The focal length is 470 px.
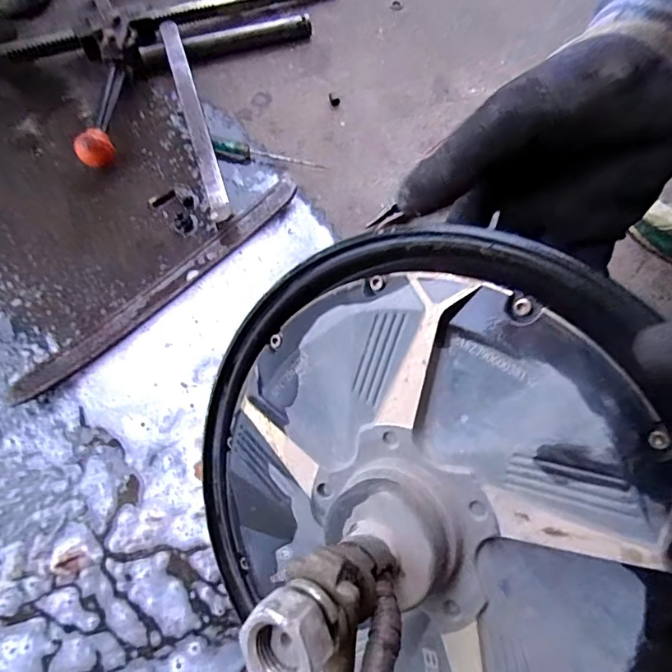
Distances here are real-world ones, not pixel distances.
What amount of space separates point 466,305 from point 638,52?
125 mm

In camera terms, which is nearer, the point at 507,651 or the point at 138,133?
the point at 507,651

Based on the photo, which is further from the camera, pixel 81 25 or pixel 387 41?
pixel 387 41

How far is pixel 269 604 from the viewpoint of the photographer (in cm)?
13.7

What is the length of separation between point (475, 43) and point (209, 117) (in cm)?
31.8

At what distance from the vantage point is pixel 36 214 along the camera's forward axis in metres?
0.419

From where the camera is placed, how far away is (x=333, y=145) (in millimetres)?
465

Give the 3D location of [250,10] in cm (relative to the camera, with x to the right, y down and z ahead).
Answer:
(-9.8, -37.5, 51.5)

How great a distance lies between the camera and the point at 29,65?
458 millimetres

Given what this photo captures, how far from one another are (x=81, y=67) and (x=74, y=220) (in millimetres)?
185

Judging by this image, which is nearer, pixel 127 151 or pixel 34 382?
pixel 34 382

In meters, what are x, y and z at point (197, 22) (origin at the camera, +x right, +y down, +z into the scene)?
(-0.154, -0.350, 0.503)

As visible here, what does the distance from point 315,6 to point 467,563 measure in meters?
0.590

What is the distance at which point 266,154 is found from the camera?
45.5cm

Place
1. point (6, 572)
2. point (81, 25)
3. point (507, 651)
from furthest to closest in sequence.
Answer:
point (81, 25) → point (6, 572) → point (507, 651)

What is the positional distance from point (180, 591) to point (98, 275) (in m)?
0.255

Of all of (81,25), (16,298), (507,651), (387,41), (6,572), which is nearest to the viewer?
(507,651)

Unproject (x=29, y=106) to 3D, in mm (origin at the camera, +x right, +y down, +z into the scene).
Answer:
(-302, -227, 456)

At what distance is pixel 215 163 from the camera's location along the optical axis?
432mm

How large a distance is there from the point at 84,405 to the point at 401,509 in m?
0.282

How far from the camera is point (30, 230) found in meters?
0.412

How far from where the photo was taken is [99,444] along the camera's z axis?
0.355 m

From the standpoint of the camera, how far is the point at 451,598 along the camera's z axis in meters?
0.196
